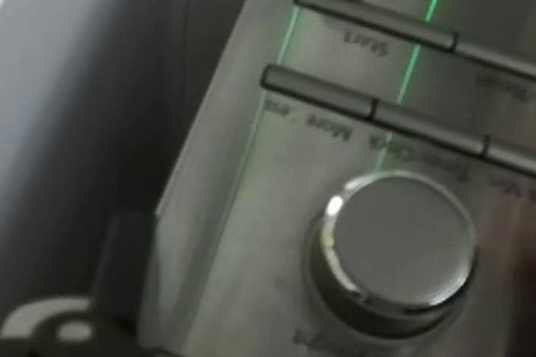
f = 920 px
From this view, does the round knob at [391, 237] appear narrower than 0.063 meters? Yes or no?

yes

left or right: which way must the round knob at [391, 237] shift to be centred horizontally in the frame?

left

